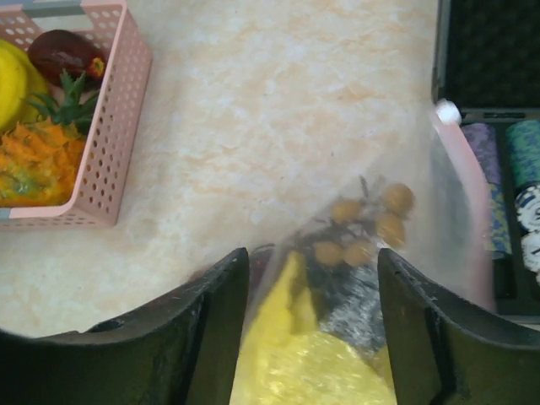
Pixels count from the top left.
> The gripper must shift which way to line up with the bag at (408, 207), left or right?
Going by the photo, right.
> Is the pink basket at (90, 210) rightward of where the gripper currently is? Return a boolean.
False
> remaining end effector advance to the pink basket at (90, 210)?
Looks like 16.3cm.
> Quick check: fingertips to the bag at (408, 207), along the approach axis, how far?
That'd be 18.5cm.
